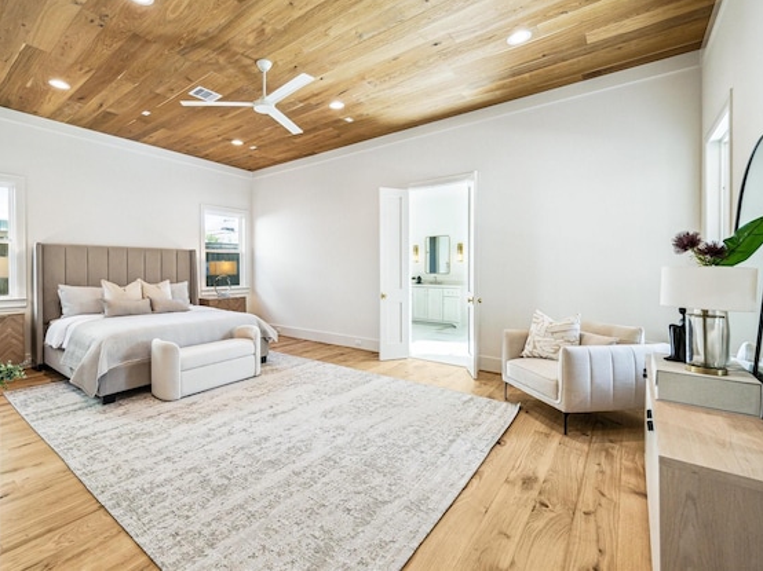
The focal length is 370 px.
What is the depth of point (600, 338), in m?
3.084
